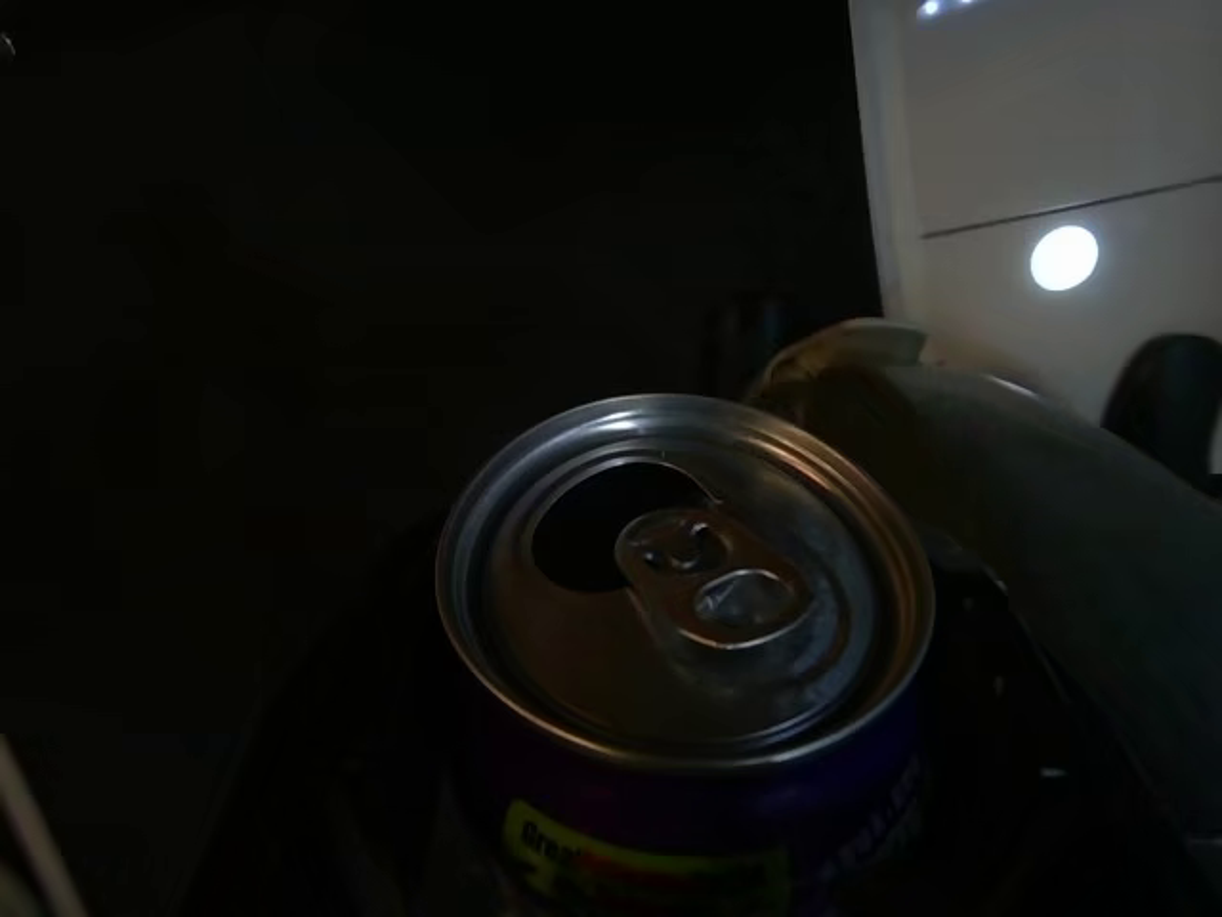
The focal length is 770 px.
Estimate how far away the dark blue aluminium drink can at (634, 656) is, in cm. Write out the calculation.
Actual size ≈ 4.1 cm
Edge pixels: (461, 656), (923, 656)
Size in pixels = 923 − 461 = 462 px
Depth = focal length × actual size ÷ size in pixels = 770 × 4.1 ÷ 462 = 6.8 cm
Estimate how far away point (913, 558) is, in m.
0.08
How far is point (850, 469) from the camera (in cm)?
8.5
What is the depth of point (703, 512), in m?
0.08
